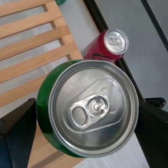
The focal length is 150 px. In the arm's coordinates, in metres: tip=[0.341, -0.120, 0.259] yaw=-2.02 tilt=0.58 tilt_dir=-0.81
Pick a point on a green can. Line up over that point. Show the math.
Green can: at (90, 111)
Going straight down, the gripper lands at: (85, 109)
Gap right in the image ≈ -0.004 m
Gap up in the image ≈ -0.002 m
Image right, in the arm's axes = (cos(yaw), sin(yaw)) = (cos(-2.02), sin(-2.02)) = (-0.434, -0.901)
Image up, in the arm's axes = (-sin(yaw), cos(yaw)) = (0.901, -0.434)
Move = gap right × image right + gap up × image up = -0.004 × (-0.434, -0.901) + (-0.002) × (0.901, -0.434) = (0.000, 0.004) m
Target = tip + move = (0.341, -0.120) + (0.000, 0.004) = (0.341, -0.116) m
Distance to move = √(0.000² + 0.004²) = 0.004 m
Lined up already (within 0.02 m)? 0.004 < 0.02, so yes
